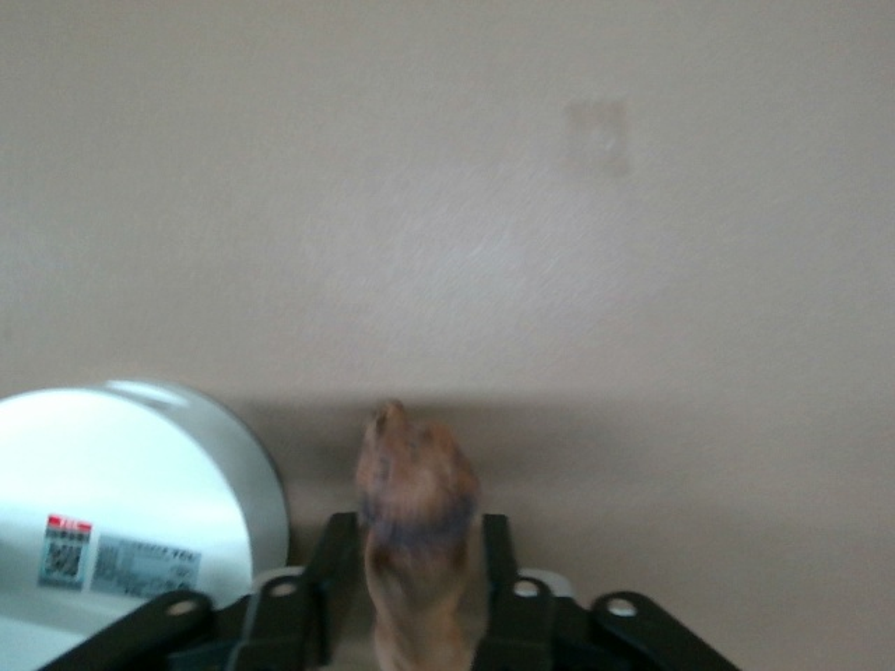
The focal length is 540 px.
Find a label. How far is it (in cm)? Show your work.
Location: (141, 569)
Opposite edges: (96, 562), (197, 578)
Apparent size = √((197 − 96)² + (578 − 562)²) = 102 px
Actual size ≈ 3.4 cm
Depth = focal length × actual size ÷ apparent size = 540 × 3.4 ÷ 102 = 18.0 cm
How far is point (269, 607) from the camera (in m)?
0.110
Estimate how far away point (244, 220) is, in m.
0.205
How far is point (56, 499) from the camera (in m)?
0.176
